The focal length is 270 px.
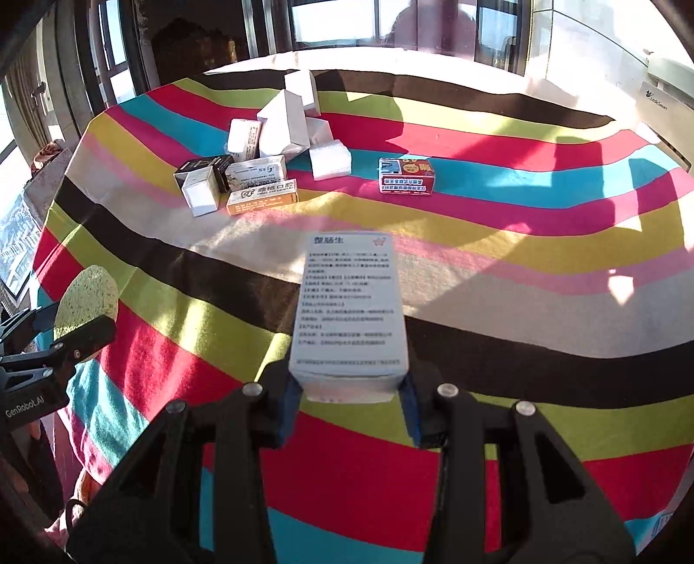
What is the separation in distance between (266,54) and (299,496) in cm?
75.9

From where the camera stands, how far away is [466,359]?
160 millimetres

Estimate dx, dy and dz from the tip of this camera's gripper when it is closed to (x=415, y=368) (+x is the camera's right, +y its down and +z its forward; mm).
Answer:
(21, -3, -41)

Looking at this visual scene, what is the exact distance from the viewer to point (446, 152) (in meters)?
0.312

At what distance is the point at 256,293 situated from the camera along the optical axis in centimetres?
20.2

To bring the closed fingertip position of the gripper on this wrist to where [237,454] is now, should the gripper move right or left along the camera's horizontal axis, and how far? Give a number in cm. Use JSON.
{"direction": "left", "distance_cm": 2.9}

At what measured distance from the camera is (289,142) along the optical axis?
280mm

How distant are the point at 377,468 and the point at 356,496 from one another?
2.1cm

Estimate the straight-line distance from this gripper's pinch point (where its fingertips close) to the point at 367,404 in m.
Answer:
0.046

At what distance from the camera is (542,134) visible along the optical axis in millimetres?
266

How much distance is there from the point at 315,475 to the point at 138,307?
0.216 metres

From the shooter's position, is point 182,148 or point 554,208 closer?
point 554,208

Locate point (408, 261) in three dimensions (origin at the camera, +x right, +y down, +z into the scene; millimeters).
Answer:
(48, -10, 218)

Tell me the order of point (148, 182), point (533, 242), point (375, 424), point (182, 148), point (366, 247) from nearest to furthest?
point (366, 247)
point (375, 424)
point (533, 242)
point (148, 182)
point (182, 148)

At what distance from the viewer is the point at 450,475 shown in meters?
0.045

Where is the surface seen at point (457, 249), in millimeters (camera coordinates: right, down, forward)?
(95, -21, 225)

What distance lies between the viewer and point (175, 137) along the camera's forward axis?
33.6 cm

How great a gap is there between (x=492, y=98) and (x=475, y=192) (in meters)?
0.180

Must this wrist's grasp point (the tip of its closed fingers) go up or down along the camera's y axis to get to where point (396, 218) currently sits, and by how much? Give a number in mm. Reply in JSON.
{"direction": "up", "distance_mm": 90}

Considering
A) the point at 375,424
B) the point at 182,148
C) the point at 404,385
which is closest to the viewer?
the point at 404,385

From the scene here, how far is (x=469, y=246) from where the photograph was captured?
22.7 centimetres

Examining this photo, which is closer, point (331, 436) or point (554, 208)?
point (331, 436)

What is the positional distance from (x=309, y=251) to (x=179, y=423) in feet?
0.278

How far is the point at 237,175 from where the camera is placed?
28.5cm

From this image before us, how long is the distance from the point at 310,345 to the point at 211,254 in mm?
194

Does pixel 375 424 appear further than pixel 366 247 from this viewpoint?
Yes

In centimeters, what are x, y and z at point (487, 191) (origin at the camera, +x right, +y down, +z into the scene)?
(15.7, -9.4, 27.1)
